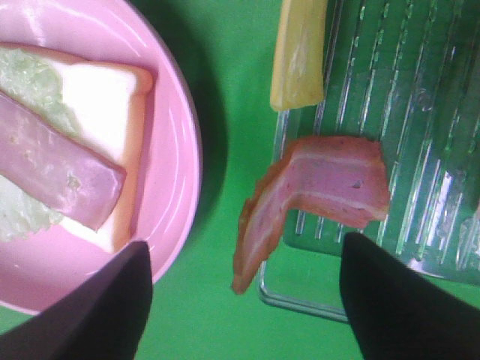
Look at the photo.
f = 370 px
Q: How should the jaws travel relative to themselves to get to the yellow cheese slice near 300,52?
A) 25 mm to the right / 61 mm down / 55 mm forward
B) 25 mm to the left / 61 mm up / 55 mm forward
C) 25 mm to the left / 61 mm down / 55 mm forward
D) 25 mm to the right / 61 mm up / 55 mm forward
A: D
